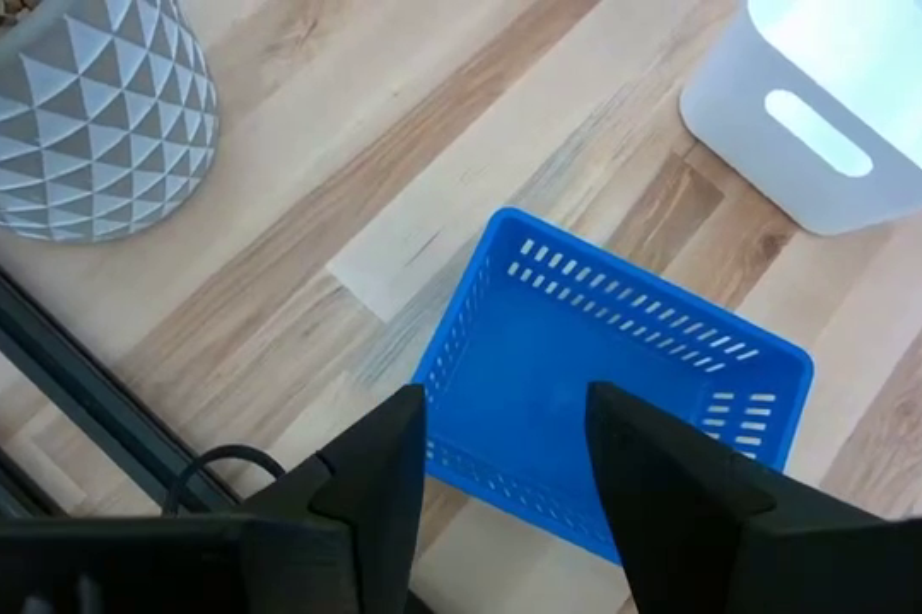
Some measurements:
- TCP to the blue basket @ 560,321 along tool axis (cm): 17
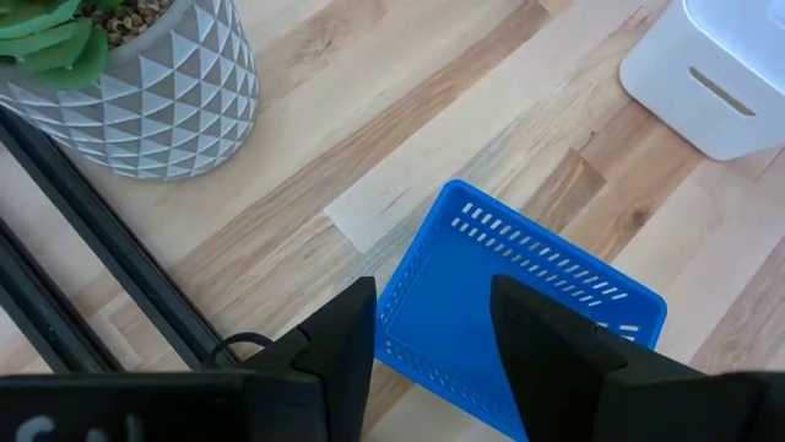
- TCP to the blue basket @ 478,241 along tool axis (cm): 17
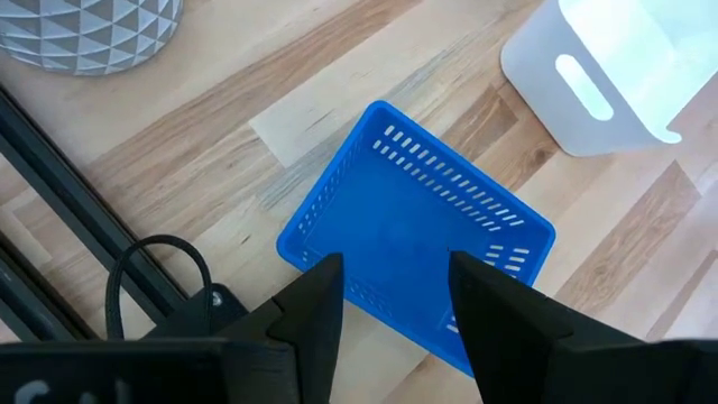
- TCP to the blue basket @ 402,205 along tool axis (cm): 17
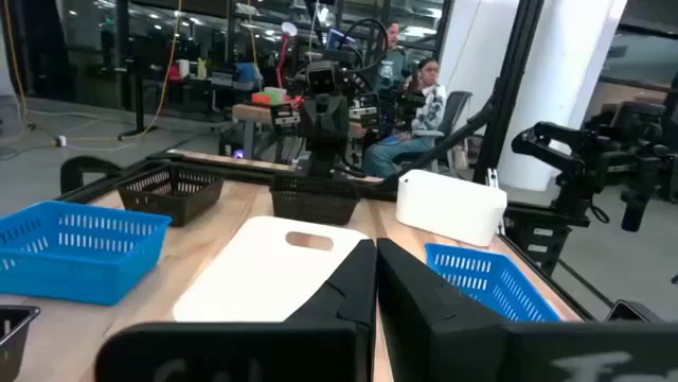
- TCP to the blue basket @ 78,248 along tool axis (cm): 26
